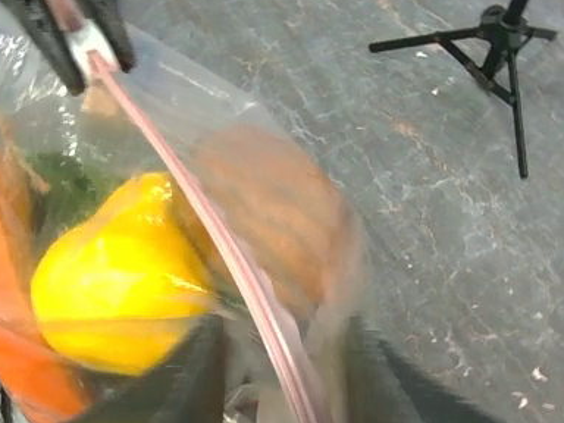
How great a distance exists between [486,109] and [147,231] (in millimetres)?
424

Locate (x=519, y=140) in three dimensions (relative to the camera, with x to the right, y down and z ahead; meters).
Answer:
(0.197, -0.058, 0.526)

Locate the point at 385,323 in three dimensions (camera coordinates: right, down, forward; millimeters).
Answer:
(74, 81, 450)

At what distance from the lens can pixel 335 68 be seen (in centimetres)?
58.7

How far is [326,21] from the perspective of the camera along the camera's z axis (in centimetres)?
62.2

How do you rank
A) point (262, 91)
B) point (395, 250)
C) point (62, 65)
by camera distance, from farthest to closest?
point (262, 91)
point (395, 250)
point (62, 65)

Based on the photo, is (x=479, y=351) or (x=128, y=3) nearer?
(x=479, y=351)

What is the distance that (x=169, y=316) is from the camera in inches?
8.76

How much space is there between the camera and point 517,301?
0.465 m

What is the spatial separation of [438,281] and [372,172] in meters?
0.108

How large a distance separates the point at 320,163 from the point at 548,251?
19.3 centimetres

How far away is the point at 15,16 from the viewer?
0.170 metres

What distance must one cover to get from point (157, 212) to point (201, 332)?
0.112 metres

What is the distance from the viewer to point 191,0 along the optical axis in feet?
2.060

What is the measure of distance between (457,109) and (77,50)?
0.451m

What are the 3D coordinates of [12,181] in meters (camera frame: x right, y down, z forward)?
(-0.106, -0.012, 0.253)

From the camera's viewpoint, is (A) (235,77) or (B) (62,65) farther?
(A) (235,77)

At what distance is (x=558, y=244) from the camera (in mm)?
495

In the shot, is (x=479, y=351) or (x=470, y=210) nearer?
(x=479, y=351)

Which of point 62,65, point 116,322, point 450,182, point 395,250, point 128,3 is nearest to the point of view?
point 62,65

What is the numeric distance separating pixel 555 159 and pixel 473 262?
137 mm

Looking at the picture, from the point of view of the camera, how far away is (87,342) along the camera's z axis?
22.3 cm

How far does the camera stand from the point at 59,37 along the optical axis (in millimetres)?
169
